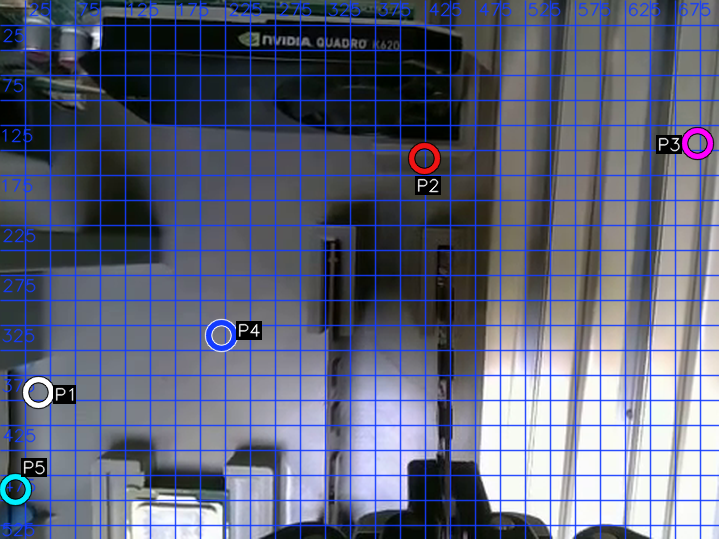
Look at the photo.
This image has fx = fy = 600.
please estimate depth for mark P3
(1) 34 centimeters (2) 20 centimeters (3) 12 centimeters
2
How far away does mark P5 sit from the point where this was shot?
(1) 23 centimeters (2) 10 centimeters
1
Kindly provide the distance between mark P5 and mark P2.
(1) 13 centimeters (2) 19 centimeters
2
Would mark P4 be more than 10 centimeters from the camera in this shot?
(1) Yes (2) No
1
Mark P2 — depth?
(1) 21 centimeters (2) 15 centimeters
1
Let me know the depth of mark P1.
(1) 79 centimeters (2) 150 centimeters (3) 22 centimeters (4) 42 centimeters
3
